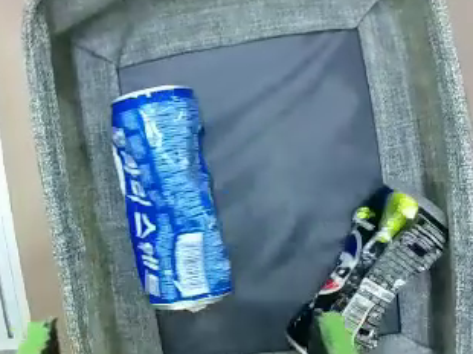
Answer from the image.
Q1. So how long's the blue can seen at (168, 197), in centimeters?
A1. Approx. 13.2 cm

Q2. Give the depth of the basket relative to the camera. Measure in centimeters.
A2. Approx. 28.8 cm

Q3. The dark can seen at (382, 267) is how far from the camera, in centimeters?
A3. Approx. 29.2 cm

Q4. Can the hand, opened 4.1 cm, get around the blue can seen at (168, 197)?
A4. No

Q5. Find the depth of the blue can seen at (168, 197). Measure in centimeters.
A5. Approx. 31.2 cm

